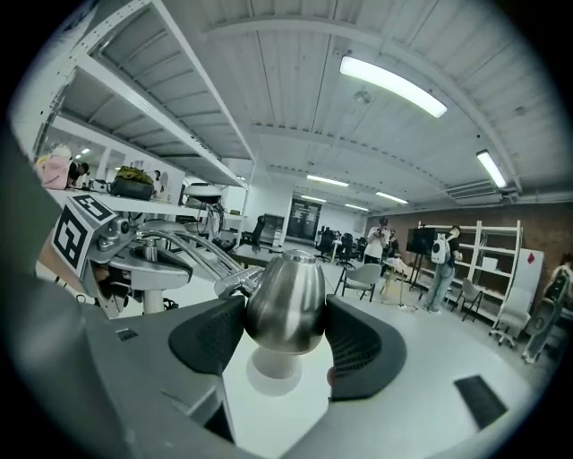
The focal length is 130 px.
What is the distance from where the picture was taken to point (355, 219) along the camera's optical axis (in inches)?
187.64

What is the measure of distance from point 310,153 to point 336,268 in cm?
329.1

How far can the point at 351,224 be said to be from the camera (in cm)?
476.8

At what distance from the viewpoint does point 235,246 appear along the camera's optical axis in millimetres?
1540

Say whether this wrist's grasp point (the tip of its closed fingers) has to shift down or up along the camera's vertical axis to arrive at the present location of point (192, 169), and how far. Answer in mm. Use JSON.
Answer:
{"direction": "up", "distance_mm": 671}

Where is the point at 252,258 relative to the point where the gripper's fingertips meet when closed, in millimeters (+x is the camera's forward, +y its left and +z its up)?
(1199, 341, -246)

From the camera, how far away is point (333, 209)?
15.694 feet

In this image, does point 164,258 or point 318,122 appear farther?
point 318,122

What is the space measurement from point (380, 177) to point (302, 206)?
267.1 centimetres

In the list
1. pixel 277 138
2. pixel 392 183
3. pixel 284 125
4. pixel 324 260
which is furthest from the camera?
pixel 324 260

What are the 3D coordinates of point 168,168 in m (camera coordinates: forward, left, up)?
(2.729, 3.123, 1.576)

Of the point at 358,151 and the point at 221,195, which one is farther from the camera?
the point at 358,151

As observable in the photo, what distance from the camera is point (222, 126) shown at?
1.024 meters

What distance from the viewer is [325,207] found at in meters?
4.802

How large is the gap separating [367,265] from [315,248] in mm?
3376

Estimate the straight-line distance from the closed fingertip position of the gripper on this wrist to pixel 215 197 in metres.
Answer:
1.261

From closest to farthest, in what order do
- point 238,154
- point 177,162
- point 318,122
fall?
point 177,162 → point 238,154 → point 318,122

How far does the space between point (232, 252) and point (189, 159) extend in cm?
95.8

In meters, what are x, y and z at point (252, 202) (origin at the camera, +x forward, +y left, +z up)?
(4.779, 1.236, 0.961)

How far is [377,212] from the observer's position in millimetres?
4507

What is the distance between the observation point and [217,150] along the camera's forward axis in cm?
153.1

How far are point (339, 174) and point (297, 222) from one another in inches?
85.18

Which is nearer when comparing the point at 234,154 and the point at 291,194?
the point at 234,154

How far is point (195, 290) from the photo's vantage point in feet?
1.344

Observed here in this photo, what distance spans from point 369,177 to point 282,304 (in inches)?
172.53

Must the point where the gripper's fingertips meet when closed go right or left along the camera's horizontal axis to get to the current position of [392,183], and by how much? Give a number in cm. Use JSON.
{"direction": "right", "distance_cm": 308.4}

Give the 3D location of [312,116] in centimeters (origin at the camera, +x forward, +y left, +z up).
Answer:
(180.3, -42.1, 182.4)
